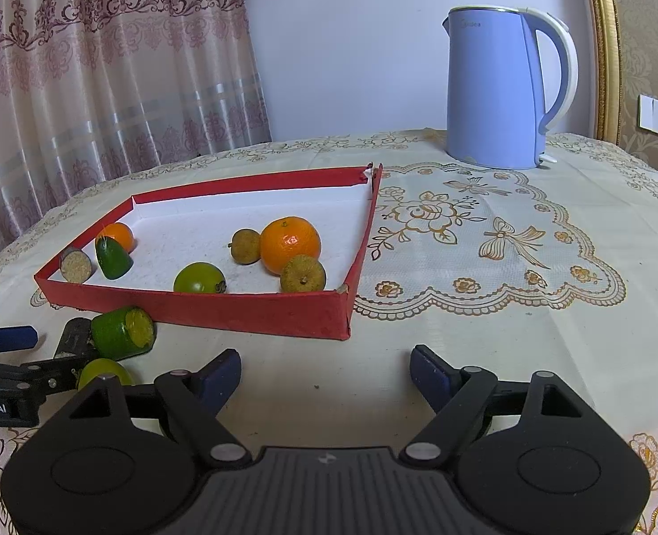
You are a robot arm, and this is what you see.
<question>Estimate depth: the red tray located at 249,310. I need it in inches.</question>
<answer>Approximately 7.0 inches.</answer>
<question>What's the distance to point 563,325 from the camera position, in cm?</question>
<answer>Depth: 16.0 centimetres.</answer>
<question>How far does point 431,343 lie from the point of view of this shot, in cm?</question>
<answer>Depth: 16.9 centimetres.</answer>
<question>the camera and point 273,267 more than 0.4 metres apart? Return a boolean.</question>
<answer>false</answer>
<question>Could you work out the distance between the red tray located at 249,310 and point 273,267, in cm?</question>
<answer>It comes to 5.5 centimetres.</answer>
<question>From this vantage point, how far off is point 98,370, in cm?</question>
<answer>The camera is 12.3 centimetres from point 98,370.</answer>
